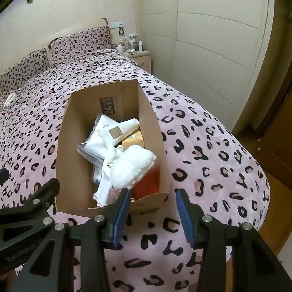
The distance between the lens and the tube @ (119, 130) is 282 millimetres.
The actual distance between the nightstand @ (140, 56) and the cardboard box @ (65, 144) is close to 1640 millimetres.
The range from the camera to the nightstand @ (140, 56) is 1429 millimetres.
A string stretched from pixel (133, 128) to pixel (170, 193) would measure 170 millimetres.
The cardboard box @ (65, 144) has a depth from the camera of 206 millimetres.
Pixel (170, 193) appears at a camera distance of 295 millimetres.
